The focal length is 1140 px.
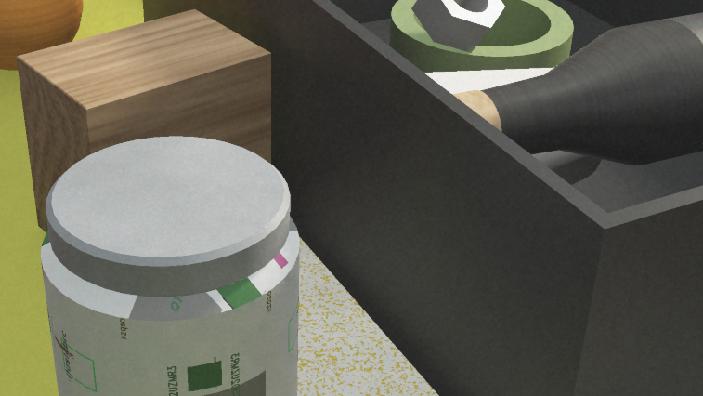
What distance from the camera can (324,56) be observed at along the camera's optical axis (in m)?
0.464

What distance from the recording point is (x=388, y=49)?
0.424m

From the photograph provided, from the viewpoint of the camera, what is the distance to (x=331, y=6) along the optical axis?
18.02 inches

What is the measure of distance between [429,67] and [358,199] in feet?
0.517

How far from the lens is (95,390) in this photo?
37.2cm

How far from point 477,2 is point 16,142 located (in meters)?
0.253

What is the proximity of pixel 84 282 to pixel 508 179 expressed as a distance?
0.137 meters

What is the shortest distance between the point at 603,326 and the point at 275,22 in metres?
0.221

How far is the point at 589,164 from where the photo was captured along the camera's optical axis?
525 mm

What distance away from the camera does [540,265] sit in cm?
35.9

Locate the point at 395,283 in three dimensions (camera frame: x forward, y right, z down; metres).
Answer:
(0.453, 0.017, 0.034)

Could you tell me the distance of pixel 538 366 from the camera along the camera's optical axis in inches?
14.70

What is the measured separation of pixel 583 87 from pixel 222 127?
0.509 ft

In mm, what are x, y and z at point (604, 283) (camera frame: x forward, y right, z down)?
(338, 75, 25)

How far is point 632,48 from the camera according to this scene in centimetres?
46.8

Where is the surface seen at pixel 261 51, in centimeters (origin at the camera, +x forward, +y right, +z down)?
(49.8, -3.9, -6.4)

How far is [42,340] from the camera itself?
0.465 m

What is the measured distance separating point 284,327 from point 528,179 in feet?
0.315
